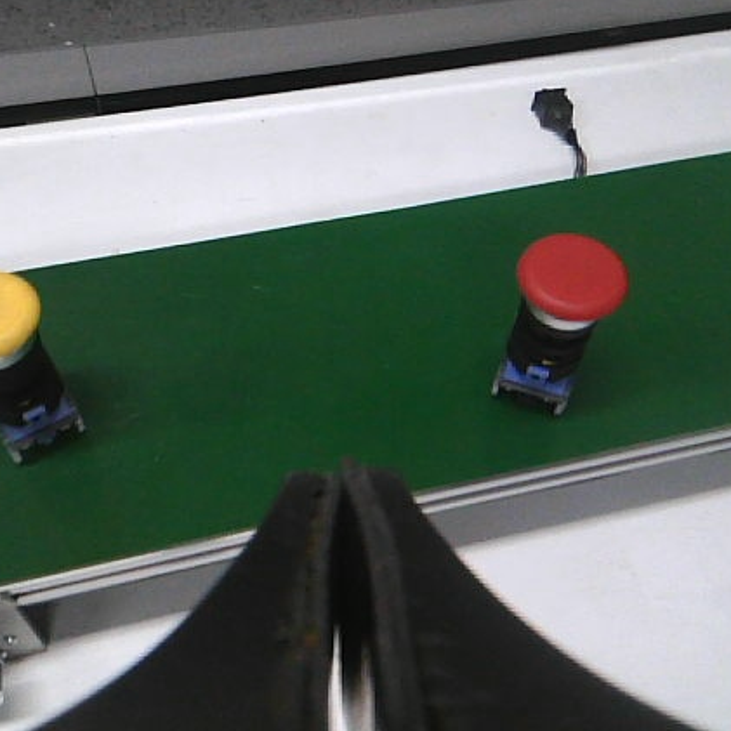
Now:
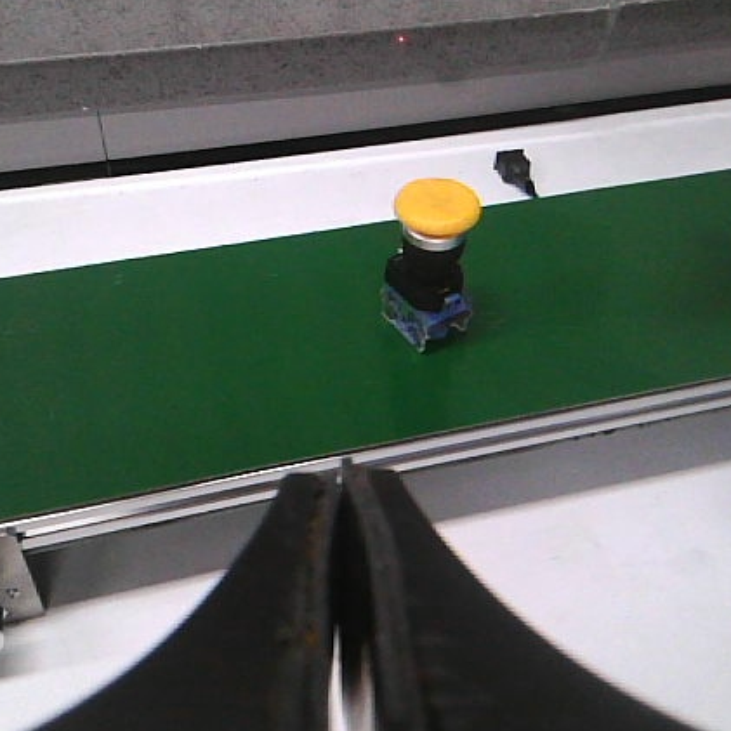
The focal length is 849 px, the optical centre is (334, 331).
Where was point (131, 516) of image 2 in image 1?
[140, 568]
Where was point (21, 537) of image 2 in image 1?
[17, 596]
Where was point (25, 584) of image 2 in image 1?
[23, 632]
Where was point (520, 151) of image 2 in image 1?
[561, 91]
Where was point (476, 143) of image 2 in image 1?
[511, 75]
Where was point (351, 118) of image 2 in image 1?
[371, 47]
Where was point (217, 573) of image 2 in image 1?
hidden
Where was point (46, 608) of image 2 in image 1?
[46, 644]
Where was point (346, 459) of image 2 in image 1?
hidden
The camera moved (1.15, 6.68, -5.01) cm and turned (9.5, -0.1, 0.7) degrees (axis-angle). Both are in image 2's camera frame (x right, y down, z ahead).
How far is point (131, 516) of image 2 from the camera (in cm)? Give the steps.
Match in image 1: (140, 568)
Lens distortion: small
Corrected for the turn = (140, 568) rotated by (-9.5, 0.1, -0.7) degrees = (133, 731)
Parallax in y = 731 − 516 = 215 px
Pixels from centre = 731 − 331 = 400 px
Depth = (focal length × move down − pixels from centre × move ahead) / parallax = (849 × 6.68 − 400 × (-5.01)) / 215 = (5671.32 − (-2004)) / 215 = 7675.32 / 215 = 35.7 cm
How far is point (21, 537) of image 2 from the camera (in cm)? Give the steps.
Match in image 1: (17, 596)
Lens distortion: small
Corrected for the turn = (17, 596) rotated by (-9.5, 0.1, -0.7) degrees = (1, 765)
Parallax in y = 765 − 537 = 228 px
Pixels from centre = 765 − 331 = 434 px
Depth = (focal length × move down − pixels from centre × move ahead) / parallax = (849 × 6.68 − 434 × (-5.01)) / 228 = (5671.32 − (-2174.34)) / 228 = 7845.66 / 228 = 34.4 cm
